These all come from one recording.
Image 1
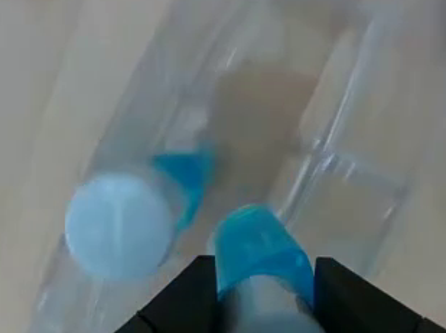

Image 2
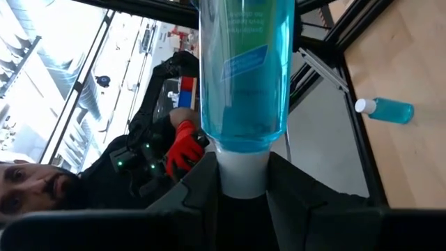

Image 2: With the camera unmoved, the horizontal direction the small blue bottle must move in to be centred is left.
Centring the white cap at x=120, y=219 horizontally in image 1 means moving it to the right.
